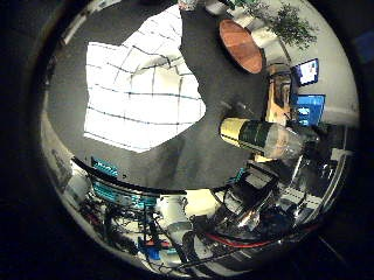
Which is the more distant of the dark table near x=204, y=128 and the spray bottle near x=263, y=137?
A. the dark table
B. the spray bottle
A. the dark table
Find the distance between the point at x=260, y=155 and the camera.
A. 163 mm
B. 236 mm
A. 163 mm
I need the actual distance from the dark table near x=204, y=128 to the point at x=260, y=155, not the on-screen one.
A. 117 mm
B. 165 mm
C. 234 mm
B. 165 mm
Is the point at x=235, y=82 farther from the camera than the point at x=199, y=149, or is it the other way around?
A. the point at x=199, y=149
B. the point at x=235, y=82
B. the point at x=235, y=82
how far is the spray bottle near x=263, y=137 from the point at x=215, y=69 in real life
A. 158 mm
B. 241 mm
B. 241 mm
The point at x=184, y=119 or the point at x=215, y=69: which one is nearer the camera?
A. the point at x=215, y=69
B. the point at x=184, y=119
B. the point at x=184, y=119
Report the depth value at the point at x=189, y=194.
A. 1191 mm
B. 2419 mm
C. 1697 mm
A. 1191 mm
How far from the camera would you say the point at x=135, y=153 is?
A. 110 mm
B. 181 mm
B. 181 mm
